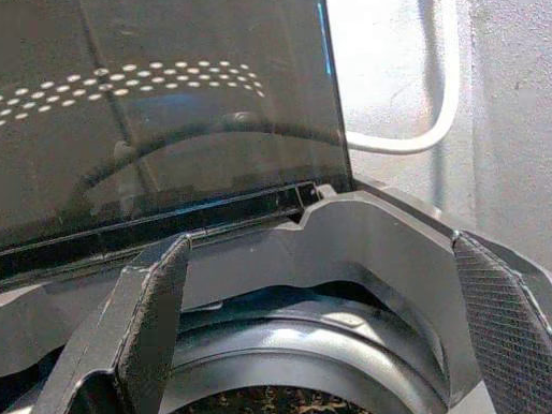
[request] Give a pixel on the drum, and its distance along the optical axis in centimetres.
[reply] (272,359), 50.7 centimetres
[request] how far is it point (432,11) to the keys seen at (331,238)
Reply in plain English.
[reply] No keys in view, so I can't say.
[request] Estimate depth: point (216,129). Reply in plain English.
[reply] Maybe 42.5 centimetres.
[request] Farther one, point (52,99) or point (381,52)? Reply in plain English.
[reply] That's point (381,52).
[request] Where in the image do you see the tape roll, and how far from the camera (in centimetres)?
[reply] This image doesn't seem to have a tape roll in it.
